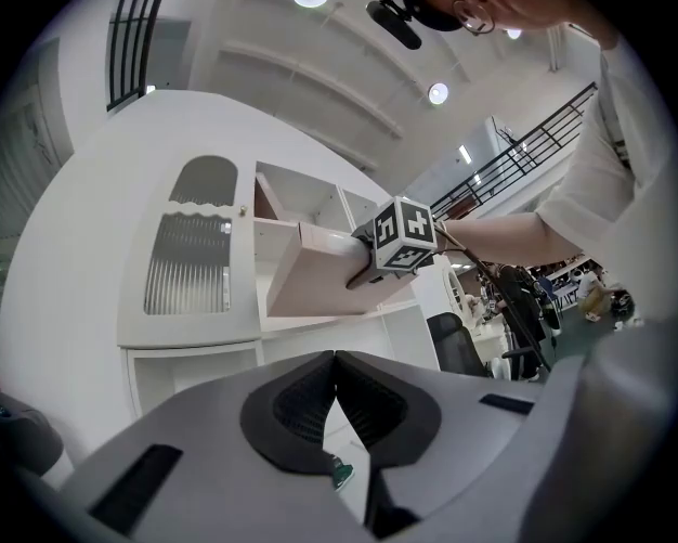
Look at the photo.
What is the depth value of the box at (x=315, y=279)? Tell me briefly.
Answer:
Close to 29 centimeters.
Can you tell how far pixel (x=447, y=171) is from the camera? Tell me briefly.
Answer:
Roughly 453 centimeters from the viewpoint.
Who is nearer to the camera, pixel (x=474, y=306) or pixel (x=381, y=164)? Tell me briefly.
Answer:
Looks like pixel (x=474, y=306).
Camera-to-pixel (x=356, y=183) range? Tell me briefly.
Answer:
About 141 centimeters.
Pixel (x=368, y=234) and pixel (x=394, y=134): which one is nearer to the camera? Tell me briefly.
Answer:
pixel (x=368, y=234)
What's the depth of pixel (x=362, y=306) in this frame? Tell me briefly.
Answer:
Roughly 44 centimeters from the viewpoint.
